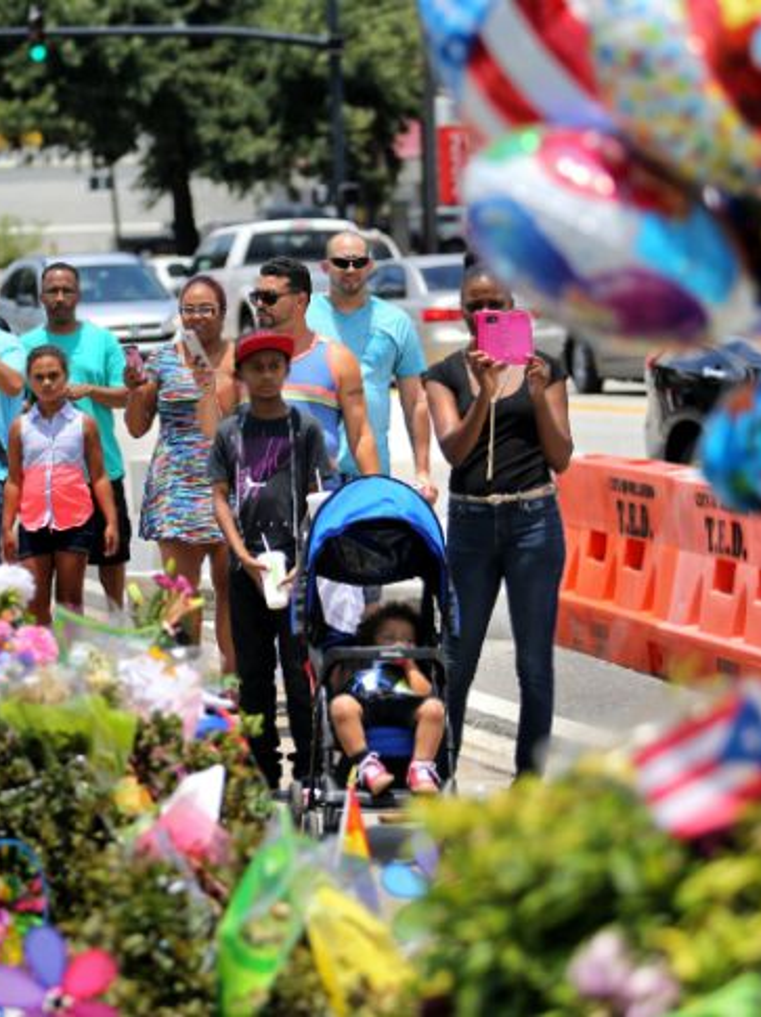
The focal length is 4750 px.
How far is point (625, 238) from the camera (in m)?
6.20
